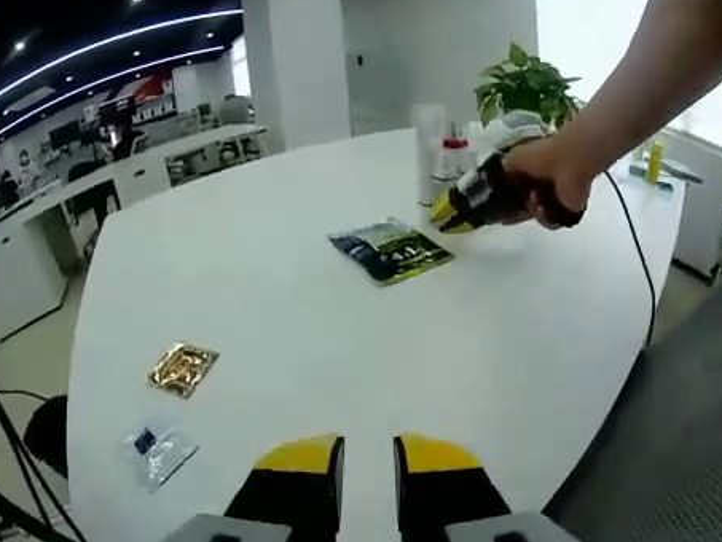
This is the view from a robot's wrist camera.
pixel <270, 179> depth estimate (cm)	80.3
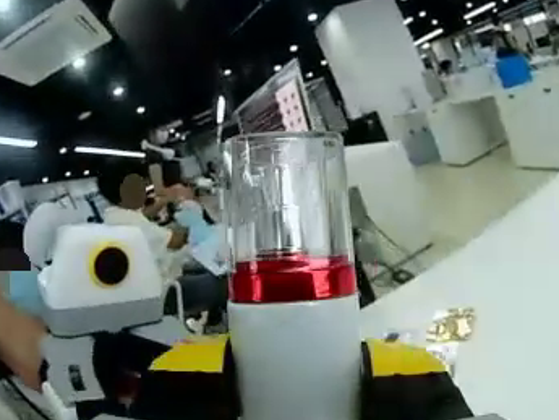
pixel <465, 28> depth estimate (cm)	430.9
